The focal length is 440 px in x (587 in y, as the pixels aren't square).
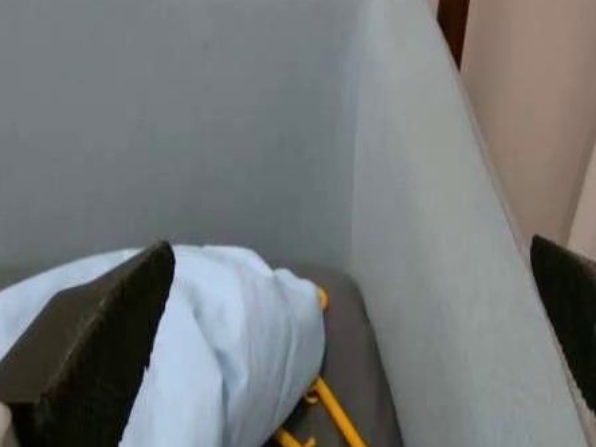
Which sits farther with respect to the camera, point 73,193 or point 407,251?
point 73,193

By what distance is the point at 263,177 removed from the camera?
0.735 meters

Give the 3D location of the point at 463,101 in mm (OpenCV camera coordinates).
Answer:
(199, -109, 522)

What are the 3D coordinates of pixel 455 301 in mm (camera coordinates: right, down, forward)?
(137, 51, 371)

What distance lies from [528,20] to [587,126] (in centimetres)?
22.7

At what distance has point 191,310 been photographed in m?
0.412

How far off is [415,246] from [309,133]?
1.022ft

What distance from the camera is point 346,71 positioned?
68.7cm

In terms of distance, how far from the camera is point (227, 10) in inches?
26.44

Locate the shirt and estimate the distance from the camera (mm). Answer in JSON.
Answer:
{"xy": [199, 377], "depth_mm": 360}

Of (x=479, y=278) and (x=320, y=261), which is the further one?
(x=320, y=261)

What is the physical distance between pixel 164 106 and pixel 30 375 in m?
0.666

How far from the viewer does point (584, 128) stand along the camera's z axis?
0.902 m

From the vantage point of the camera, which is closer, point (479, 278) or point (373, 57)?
point (479, 278)

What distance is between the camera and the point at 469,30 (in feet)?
2.745

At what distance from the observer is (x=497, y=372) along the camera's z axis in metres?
0.315

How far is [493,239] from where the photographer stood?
0.387 m

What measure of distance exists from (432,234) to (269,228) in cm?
38.1
